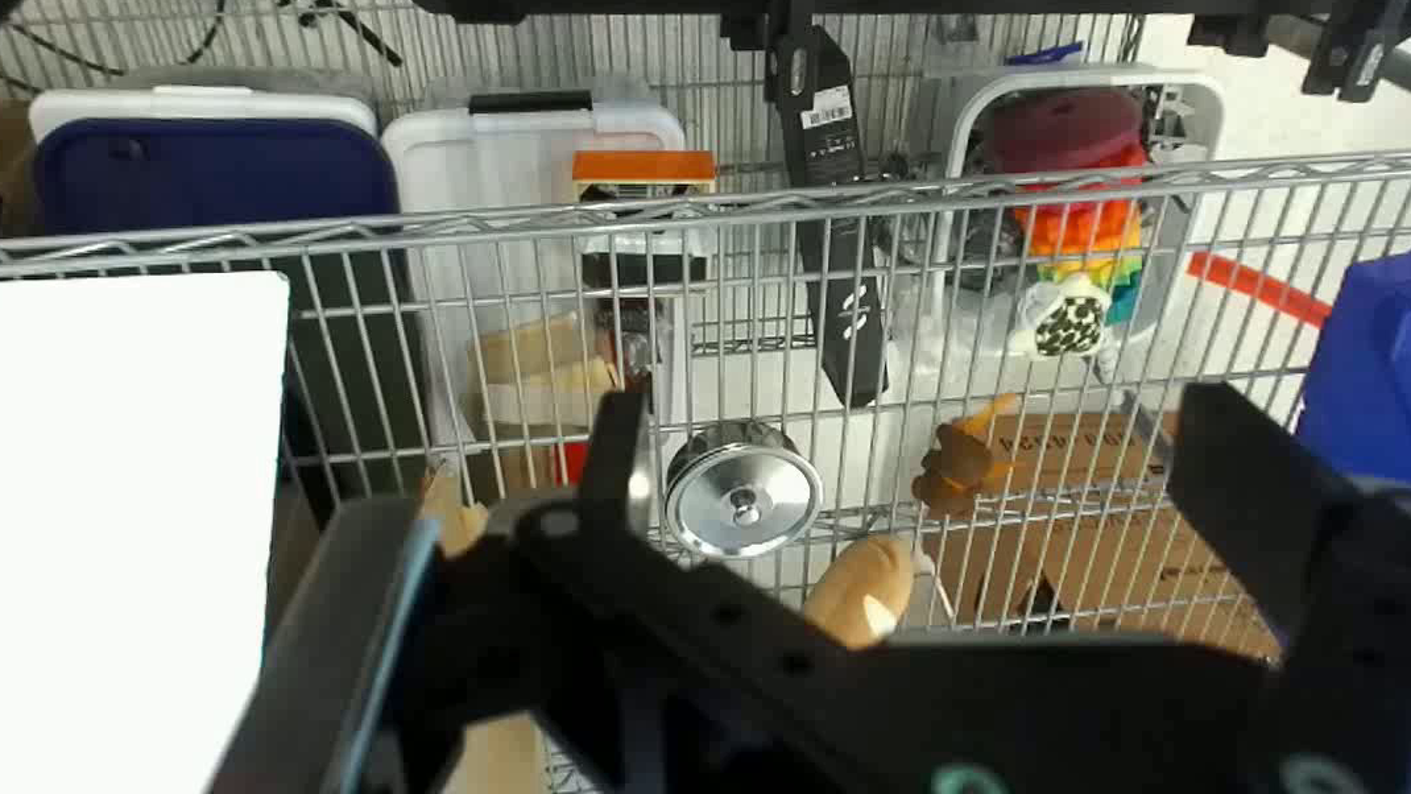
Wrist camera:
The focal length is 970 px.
The breadth of the lid at 744,499 is about 10 centimeters.
